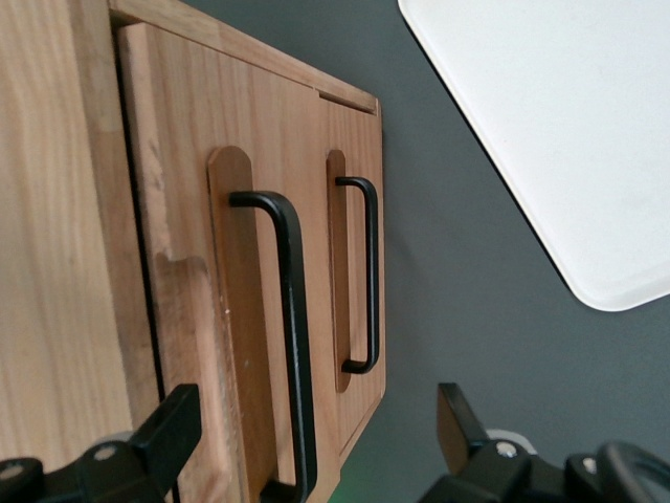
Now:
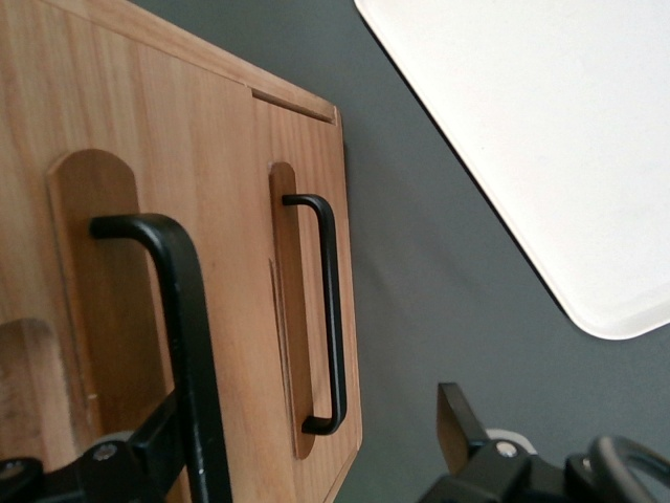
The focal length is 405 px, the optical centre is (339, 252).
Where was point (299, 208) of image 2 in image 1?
[347, 188]
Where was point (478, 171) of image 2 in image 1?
[500, 160]
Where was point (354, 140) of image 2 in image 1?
[391, 129]
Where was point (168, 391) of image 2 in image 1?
[266, 315]
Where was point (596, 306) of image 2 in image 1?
[595, 282]
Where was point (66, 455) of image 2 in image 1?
[210, 345]
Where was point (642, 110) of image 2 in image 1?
[648, 112]
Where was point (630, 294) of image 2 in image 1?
[626, 273]
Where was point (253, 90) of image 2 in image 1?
[320, 92]
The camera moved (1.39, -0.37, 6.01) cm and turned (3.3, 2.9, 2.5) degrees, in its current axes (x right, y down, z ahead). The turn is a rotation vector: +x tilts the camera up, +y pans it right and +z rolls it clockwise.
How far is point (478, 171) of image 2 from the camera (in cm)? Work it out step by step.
Same point in image 1: (500, 160)
Lens distortion: small
With the camera's turn undone = (500, 160) rotated by (-3.3, -2.9, -2.5) degrees = (471, 179)
Parallax in y = 179 − 171 = 8 px, too small to triangulate
Depth ≈ 33.6 cm
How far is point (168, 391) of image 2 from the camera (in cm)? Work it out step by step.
Same point in image 1: (266, 315)
Lens distortion: small
With the camera's turn undone = (266, 315) rotated by (-3.3, -2.9, -2.5) degrees = (247, 344)
Parallax in x = 247 − 168 = 79 px
Pixels from centre = 247 − 339 = -92 px
Depth = (focal length × move right − pixels from centre × move ahead) ÷ parallax = (405 × 1.39 − (-92) × 6.01) ÷ 79 = (562.95 − (-552.92)) ÷ 79 = 1115.87 ÷ 79 = 14.1 cm
